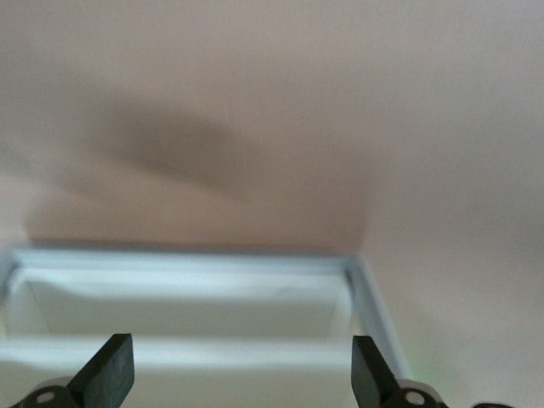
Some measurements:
Comparing the spot at 133,311 and the spot at 14,385, the more distant object is the spot at 133,311.
Of the spot at 200,244 and the spot at 530,351, the more distant from the viewpoint is the spot at 530,351.
The depth of the spot at 245,31 is 0.210 m.
Along the camera's viewing axis, the spot at 260,207 is 0.280 m out.
Taking depth into account, the spot at 530,351 and the spot at 133,311 are 0.415 m apart.
The photo places the spot at 212,67 at a depth of 0.220 m.
The distance separating the spot at 260,207 and the spot at 200,244 is roughly 0.060 m.
